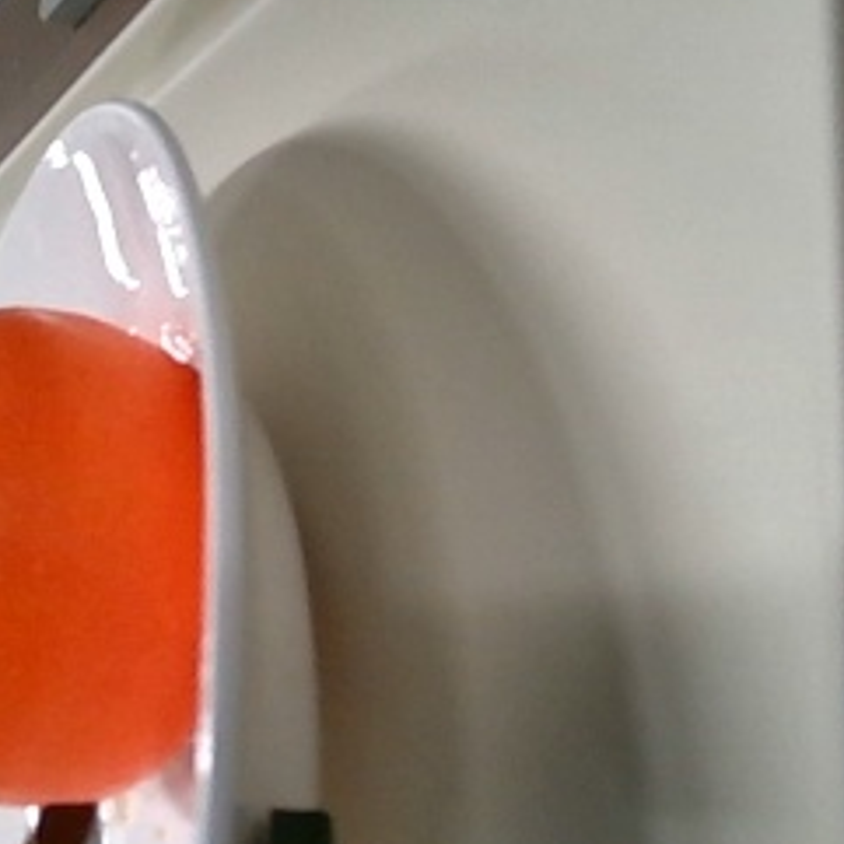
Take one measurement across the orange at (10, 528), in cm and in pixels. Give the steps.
True span: about 6.2 cm
Edges: (10, 309), (10, 800)
Apparent span = 800 - 309 = 491 px
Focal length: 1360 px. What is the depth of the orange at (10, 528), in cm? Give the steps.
Distance from the camera = focal length * true span / apparent span = 1360 * 6.2 / 491 = 17.2 cm
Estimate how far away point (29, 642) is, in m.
0.16
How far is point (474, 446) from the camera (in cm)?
17.3
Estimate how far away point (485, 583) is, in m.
0.17
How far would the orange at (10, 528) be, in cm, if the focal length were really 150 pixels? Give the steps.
Distance from the camera = focal length * true span / apparent span = 150 * 6.2 / 491 = 1.9 cm
